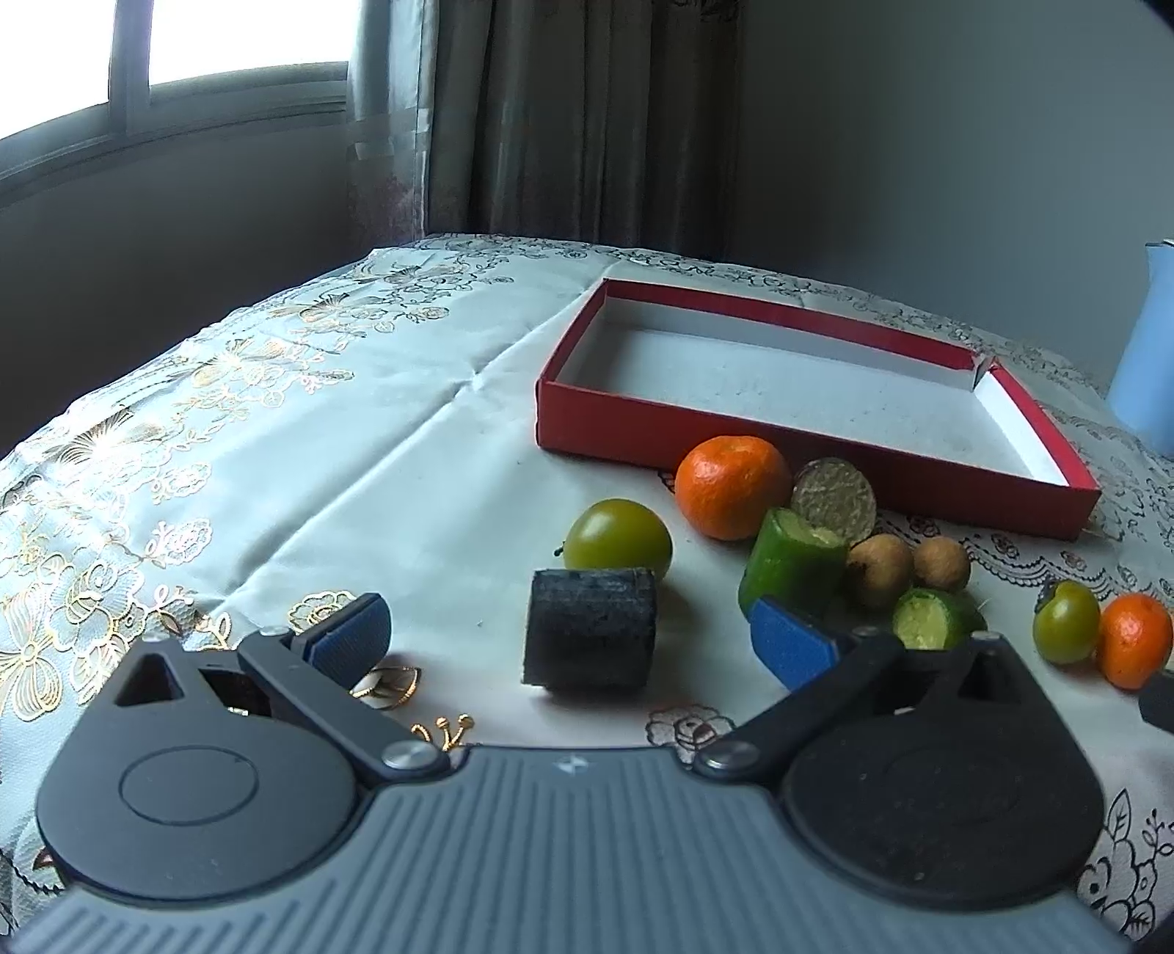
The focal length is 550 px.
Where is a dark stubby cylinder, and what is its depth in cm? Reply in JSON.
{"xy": [593, 621], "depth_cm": 13.4}
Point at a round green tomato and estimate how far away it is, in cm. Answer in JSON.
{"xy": [617, 534], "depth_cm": 17.1}
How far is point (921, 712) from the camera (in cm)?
6.1
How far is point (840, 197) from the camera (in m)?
1.05
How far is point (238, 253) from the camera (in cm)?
68.0
